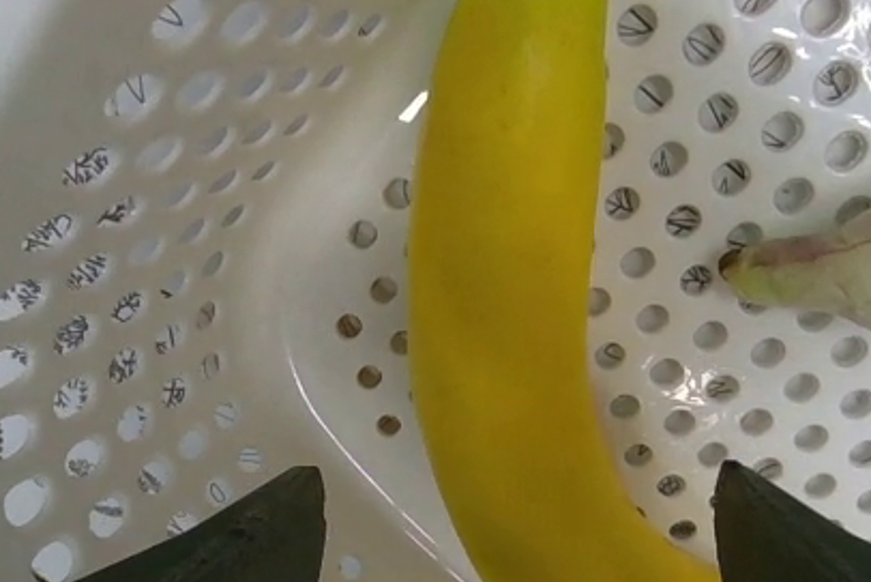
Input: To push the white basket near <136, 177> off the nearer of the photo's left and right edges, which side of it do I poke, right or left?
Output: Right
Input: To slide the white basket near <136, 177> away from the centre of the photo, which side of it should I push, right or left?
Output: Right
